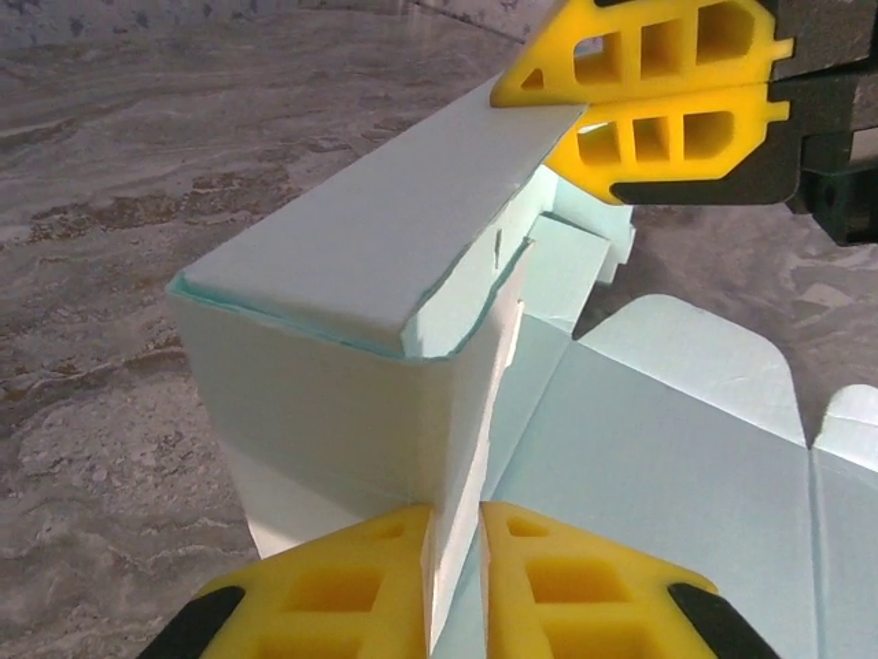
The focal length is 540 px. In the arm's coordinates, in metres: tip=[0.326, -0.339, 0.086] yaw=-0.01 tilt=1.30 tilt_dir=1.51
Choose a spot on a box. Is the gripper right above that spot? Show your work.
Box: pixel (357, 262)
Spot straight below the gripper: (453, 533)
Error right in the picture ≈ -0.020 m
Error up in the picture ≈ 0.017 m
Picture right, in the arm's axes = (cos(yaw), sin(yaw)) = (cos(-0.01), sin(-0.01)) = (1.000, -0.010)
Picture up, in the arm's axes = (-sin(yaw), cos(yaw)) = (0.010, 1.000)
Move = error right * picture right + error up * picture up = -0.020 * (1.000, -0.010) + 0.017 * (0.010, 1.000) = (-0.020, 0.017) m
Goal = tip + move = (0.326, -0.339) + (-0.020, 0.017) = (0.306, -0.322) m
Distance to move = sqrt((-0.020)^2 + 0.017^2) = 0.026 m
Lined up (within 0.02 m)? 0.026 >= 0.02, so no
